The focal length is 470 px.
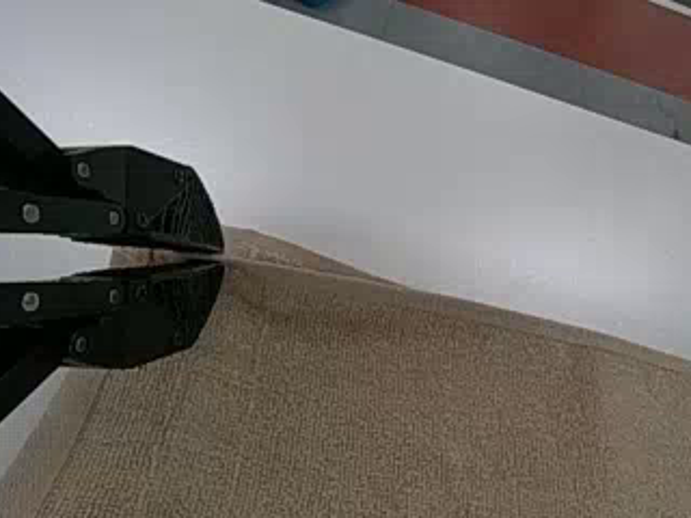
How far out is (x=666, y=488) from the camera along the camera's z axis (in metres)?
0.230

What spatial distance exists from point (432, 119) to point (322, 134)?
8.1 centimetres

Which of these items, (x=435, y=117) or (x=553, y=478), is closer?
(x=553, y=478)

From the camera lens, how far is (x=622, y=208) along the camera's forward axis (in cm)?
31.4

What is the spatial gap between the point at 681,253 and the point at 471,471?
0.712 feet

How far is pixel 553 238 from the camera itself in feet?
0.948

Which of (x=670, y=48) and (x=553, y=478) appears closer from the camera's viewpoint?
(x=553, y=478)

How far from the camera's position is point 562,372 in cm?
24.7

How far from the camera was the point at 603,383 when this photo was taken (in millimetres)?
248

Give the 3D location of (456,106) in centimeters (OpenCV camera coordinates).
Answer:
(8.1, -11.0, 33.3)

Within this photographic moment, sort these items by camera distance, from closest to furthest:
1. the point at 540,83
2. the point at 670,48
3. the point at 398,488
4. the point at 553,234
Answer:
the point at 398,488, the point at 553,234, the point at 540,83, the point at 670,48

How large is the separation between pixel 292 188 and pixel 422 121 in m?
0.110

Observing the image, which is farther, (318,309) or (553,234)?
(553,234)

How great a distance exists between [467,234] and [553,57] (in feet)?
6.510

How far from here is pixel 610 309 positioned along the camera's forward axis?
0.884ft

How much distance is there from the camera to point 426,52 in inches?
67.91

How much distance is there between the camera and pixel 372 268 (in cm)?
25.4

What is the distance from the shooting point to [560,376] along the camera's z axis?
0.808 ft

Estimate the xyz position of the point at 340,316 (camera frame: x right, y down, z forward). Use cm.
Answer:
(-0.2, 2.9, 24.2)

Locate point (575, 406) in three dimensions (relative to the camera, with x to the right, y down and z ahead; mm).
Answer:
(123, 79, 240)

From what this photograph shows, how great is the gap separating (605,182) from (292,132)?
224mm

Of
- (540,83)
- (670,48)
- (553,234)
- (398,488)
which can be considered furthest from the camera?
(670,48)
